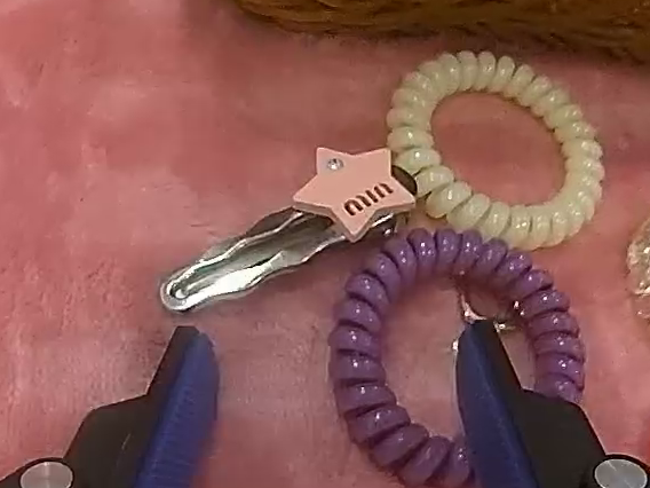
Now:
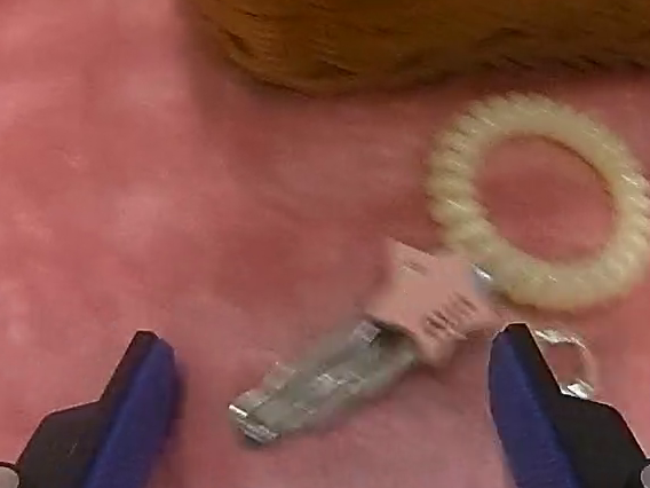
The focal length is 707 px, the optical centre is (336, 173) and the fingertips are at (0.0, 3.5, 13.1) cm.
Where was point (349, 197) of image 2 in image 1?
[312, 118]
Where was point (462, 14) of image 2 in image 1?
out of view
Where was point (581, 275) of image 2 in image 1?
[521, 217]
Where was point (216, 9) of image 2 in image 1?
out of view
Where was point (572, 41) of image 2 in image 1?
[546, 16]
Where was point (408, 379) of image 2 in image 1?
[325, 255]
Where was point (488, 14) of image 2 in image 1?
out of view
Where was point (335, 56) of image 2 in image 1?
out of view
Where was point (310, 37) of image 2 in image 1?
out of view
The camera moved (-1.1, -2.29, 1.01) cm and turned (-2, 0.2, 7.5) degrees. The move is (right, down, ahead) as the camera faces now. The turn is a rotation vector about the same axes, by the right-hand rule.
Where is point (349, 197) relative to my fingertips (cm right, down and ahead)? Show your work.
Same point in image 1: (312, 118)
Lens distortion: small
Without the rotation = (312, 118) rotated by (2, -0.2, -7.5) degrees = (301, 97)
Shift in y = 97 - 197 = -100 px
Pixels from centre = 97 - 173 = -76 px
Depth = (focal length * move down - pixels from centre * move ahead) / shift = (707 * (-2.29) - (-76) * 1.01) / (-100) = (-1619.03 - (-76.76)) / (-100) = -1542.27 / (-100) = 15.4 cm
Right of the camera = (x - centre x) * depth / focal length = (349 - 336) * 15.4 / 707 = 0.3 cm
Down from the camera = (y - centre y) * depth / focal length = (197 - 173) * 15.4 / 707 = 0.5 cm
From the fingertips = (right, down, depth) - fingertips = (0.3, 0.5, 15.4) - (0.0, 3.5, 13.1) = (0.3, -3.0, 2.3) cm
Is that point where the fingertips would close? no
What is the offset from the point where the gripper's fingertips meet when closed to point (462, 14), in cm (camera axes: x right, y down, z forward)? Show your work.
Same point in image 1: out of view, so can't triangulate
Estimated depth: about 13.9 cm
Right of the camera = (x - centre x) * depth / focal length = (462 - 336) * 13.9 / 707 = 2.5 cm
Down from the camera = (y - centre y) * depth / focal length = (14 - 173) * 13.9 / 707 = -3.1 cm
From the fingertips = (right, down, depth) - fingertips = (2.5, -3.1, 13.9) - (0.0, 3.5, 13.1) = (2.5, -6.6, 0.8) cm
Is that point where the fingertips would close? no
